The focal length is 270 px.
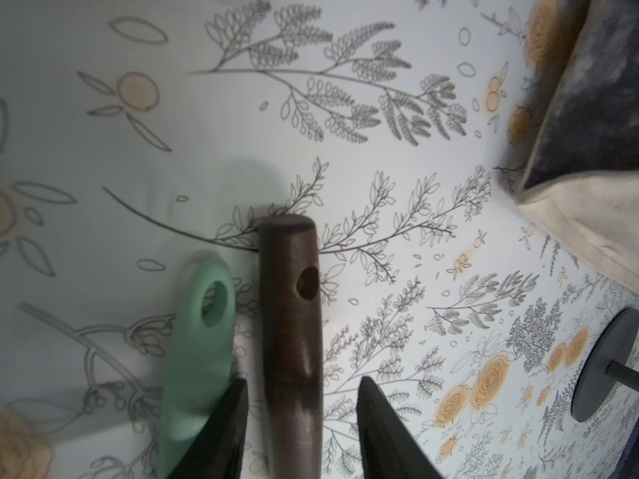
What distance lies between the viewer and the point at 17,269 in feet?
0.189

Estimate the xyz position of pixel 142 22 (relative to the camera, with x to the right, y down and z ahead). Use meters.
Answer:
(-0.041, -0.047, 0.059)

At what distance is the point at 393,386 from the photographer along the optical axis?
145 mm

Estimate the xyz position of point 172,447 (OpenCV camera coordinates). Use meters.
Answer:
(-0.044, 0.057, 0.076)

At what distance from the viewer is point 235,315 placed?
3.50 inches

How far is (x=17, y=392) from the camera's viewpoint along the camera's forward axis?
0.207 ft

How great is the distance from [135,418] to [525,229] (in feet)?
0.693

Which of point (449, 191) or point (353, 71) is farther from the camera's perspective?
point (449, 191)

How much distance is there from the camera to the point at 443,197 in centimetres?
12.7

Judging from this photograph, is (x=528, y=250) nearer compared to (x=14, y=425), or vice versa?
(x=14, y=425)

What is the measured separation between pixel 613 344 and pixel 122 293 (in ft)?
1.527

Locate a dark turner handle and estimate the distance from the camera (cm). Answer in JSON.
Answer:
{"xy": [291, 310], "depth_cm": 7.8}

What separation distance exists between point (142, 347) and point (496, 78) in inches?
6.65

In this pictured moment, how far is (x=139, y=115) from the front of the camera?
63 mm

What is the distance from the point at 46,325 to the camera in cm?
6.3

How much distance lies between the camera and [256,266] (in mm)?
89

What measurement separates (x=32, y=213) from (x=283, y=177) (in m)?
0.063

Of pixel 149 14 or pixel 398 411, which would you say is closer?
pixel 149 14
